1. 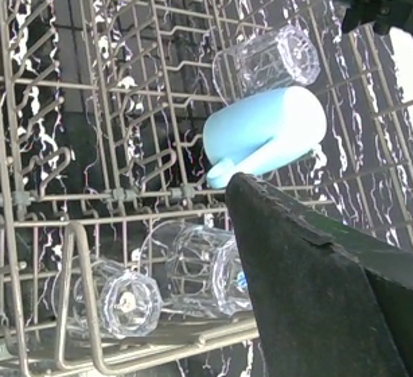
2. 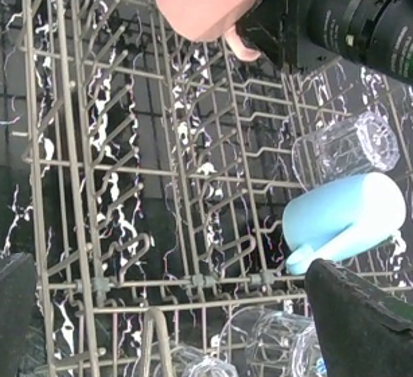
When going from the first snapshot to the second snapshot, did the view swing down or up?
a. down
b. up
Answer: b
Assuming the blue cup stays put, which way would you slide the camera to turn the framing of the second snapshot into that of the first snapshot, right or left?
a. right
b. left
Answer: a
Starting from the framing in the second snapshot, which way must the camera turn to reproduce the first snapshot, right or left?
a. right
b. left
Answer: a
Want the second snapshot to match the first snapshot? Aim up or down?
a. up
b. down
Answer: b
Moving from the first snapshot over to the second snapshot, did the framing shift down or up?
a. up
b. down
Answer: a
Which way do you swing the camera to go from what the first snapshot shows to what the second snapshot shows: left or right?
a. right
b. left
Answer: b
